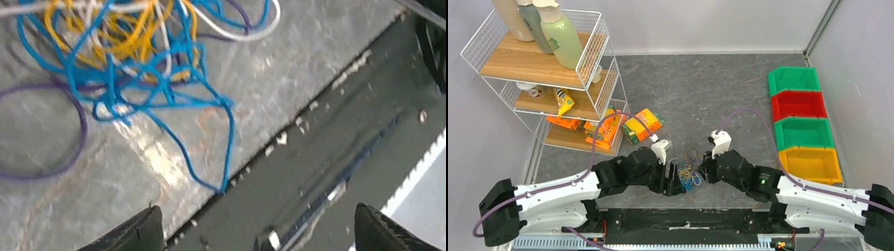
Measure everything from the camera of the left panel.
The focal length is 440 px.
Robot self-check: advance 14cm in gripper direction; still short of the rail at (313, 184)?
(A) No
(B) Yes
Answer: (A) No
By how much, and which way, is the rail at (313, 184) off to the side of the gripper?
(A) 3.6cm to the right
(B) 3.6cm to the left
Answer: (A) 3.6cm to the right
